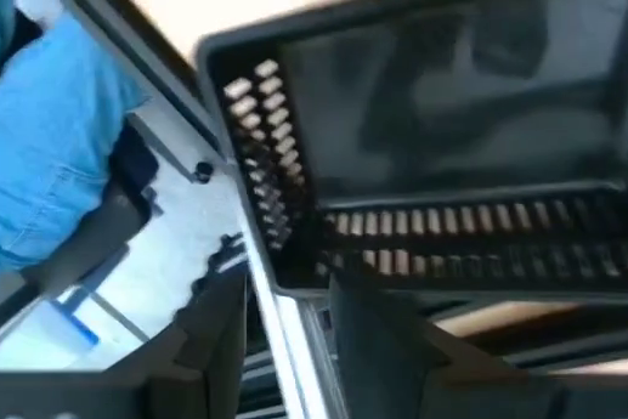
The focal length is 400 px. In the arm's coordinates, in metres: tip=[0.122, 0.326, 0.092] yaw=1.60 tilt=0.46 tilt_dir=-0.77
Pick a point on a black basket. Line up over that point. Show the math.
Black basket: pixel (430, 123)
Where the gripper would land: (356, 121)
Gap right in the picture ≈ 0.033 m
Gap up in the picture ≈ 0.004 m
Picture right, in the arm's axes = (cos(yaw), sin(yaw)) = (cos(1.60), sin(1.60)) = (-0.029, 1.000)
Picture up, in the arm's axes = (-sin(yaw), cos(yaw)) = (-1.000, -0.029)
Move = gap right × picture right + gap up × picture up = 0.033 × (-0.029, 1.000) + 0.004 × (-1.000, -0.029) = (-0.005, 0.033) m
Goal = tip + move = (0.122, 0.326) + (-0.005, 0.033) = (0.117, 0.359) m
Distance to move = √((-0.005)² + 0.033²) = 0.033 m
Lined up before moving (within 0.02 m)? 0.033 ≥ 0.02, so no
